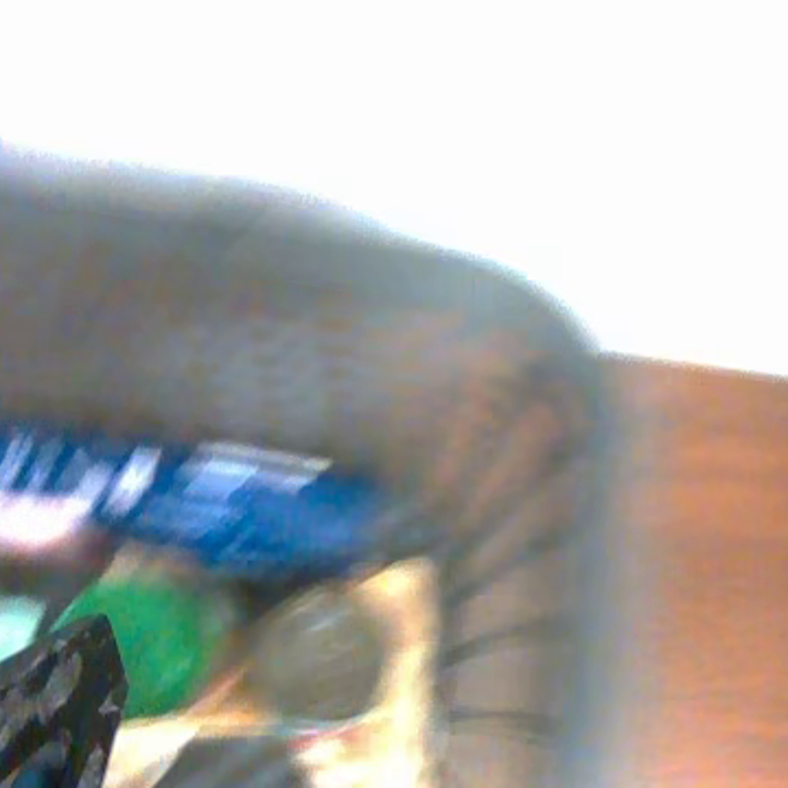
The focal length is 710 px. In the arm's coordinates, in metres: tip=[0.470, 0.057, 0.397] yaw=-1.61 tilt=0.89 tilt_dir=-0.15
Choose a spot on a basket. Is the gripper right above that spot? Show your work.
Basket: pixel (130, 303)
Spot straight below the gripper: (400, 715)
Offset right in the image ~ -0.140 m
Offset up in the image ~ 0.168 m
Image right, in the arm's axes = (cos(yaw), sin(yaw)) = (cos(-1.61), sin(-1.61)) = (-0.039, -0.999)
Image up, in the arm's axes = (-sin(yaw), cos(yaw)) = (0.999, -0.039)
Move = offset right * image right + offset up * image up = -0.140 * (-0.039, -0.999) + 0.168 * (0.999, -0.039) = (0.173, 0.133) m
Target = tip + move = (0.470, 0.057) + (0.173, 0.133) = (0.643, 0.190) m
Length of the move = sqrt(0.173**2 + 0.133**2) = 0.218 m
Lined up (within 0.02 m)? 0.218 >= 0.02, so no
